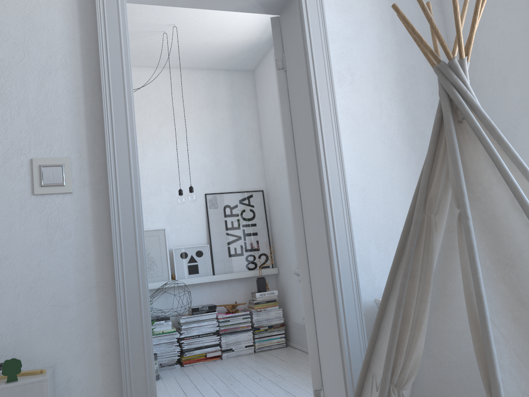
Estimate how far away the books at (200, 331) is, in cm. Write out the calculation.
Edge pixels: (179, 333), (218, 328)
Physical size ~ 36.7 cm
Size in the image = sqrt((218 - 179)**2 + (333 - 328)**2) = 39 px
Focal length ~ 460 px
Depth = focal length * physical size / size in the image = 460 * 36.7 / 39 = 432.9 cm
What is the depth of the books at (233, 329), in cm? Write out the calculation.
Edge pixels: (219, 330), (251, 328)
Physical size ~ 30.8 cm
Size in the image = sqrt((251 - 219)**2 + (330 - 328)**2) = 32 px
Depth = focal length * physical size / size in the image = 460 * 30.8 / 32 = 442.8 cm
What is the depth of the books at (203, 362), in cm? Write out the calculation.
Edge pixels: (180, 365), (221, 358)
Physical size ~ 38.4 cm
Size in the image = sqrt((221 - 180)**2 + (365 - 358)**2) = 42 px
Depth = focal length * physical size / size in the image = 460 * 38.4 / 42 = 420.6 cm
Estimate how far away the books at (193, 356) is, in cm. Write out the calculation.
Edge pixels: (180, 358), (205, 355)
Physical size ~ 23.3 cm
Size in the image = sqrt((205 - 180)**2 + (358 - 355)**2) = 25 px
Depth = focal length * physical size / size in the image = 460 * 23.3 / 25 = 428.7 cm
